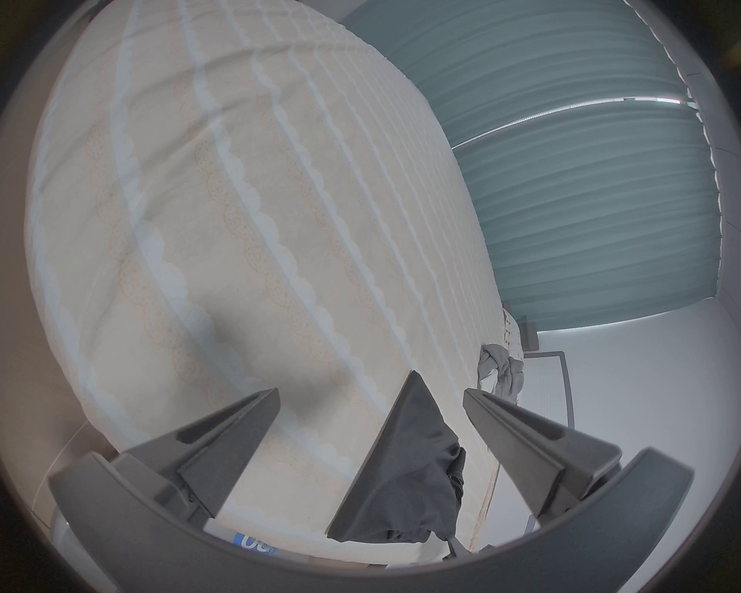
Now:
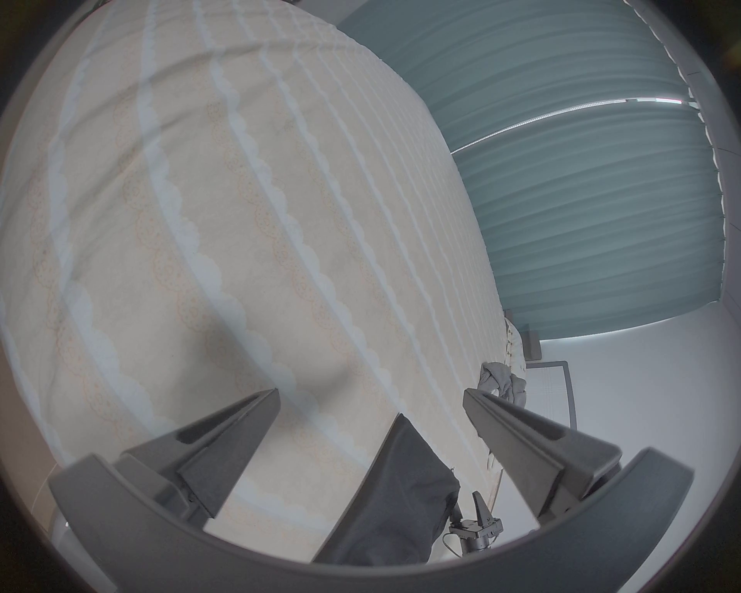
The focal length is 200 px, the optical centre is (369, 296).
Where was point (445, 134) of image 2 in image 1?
[446, 130]
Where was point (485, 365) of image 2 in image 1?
[484, 346]
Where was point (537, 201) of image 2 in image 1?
[535, 196]
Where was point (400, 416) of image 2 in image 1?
[412, 372]
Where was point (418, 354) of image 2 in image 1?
[426, 321]
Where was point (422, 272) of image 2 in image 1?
[428, 252]
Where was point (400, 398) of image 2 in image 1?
[412, 357]
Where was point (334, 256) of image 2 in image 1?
[359, 228]
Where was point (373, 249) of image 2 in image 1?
[388, 226]
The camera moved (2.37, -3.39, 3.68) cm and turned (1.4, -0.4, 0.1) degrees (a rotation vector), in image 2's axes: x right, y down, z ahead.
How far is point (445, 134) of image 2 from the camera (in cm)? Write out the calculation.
In image 1: (446, 130)
Lens distortion: too large to triangulate
Depth ≈ 110.4 cm
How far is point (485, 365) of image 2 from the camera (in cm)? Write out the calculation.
In image 1: (484, 346)
Lens distortion: too large to triangulate
Depth ≈ 55.4 cm
